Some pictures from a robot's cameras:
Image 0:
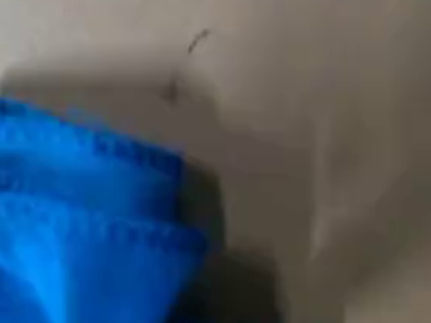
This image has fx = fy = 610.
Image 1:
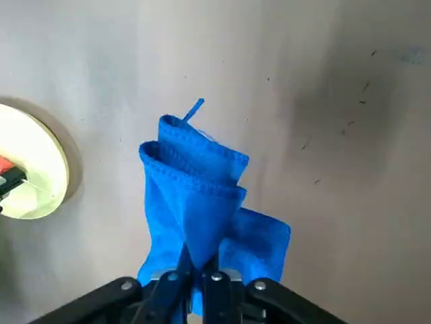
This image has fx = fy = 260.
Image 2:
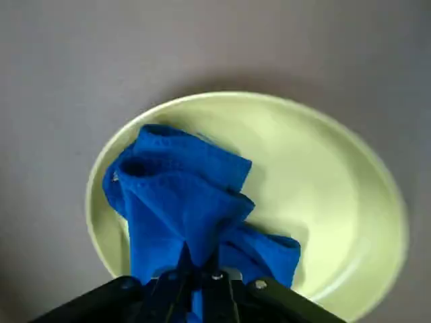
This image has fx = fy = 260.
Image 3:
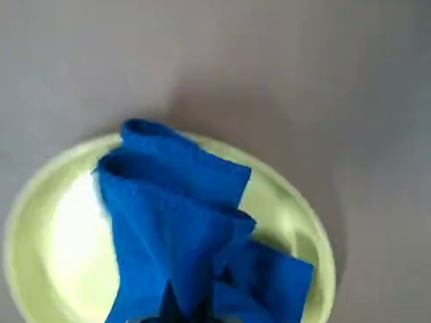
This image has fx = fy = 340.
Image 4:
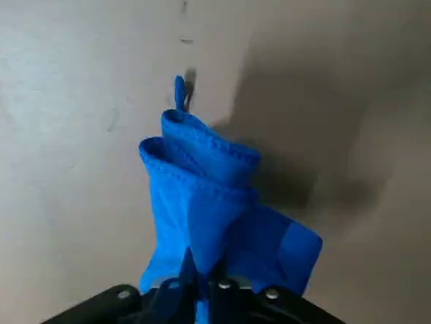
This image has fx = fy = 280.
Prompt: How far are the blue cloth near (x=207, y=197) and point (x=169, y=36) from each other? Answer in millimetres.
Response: 112

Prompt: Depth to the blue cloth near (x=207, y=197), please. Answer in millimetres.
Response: 123

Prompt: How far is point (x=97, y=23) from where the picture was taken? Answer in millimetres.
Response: 178

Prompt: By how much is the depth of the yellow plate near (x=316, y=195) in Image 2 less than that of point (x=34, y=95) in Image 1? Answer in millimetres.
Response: 196

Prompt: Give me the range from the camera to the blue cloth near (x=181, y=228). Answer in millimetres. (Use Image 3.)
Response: 130

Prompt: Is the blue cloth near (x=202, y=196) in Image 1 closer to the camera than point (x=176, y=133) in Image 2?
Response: yes

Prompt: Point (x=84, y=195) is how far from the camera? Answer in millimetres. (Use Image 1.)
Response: 411

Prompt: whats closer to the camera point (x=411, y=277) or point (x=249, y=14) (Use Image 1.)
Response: point (x=249, y=14)

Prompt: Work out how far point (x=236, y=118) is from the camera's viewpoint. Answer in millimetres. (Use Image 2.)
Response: 153

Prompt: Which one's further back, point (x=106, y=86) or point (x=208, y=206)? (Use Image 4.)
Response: point (x=106, y=86)

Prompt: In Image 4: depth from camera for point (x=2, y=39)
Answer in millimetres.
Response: 189

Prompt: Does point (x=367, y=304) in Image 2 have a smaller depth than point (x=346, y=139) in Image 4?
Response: yes

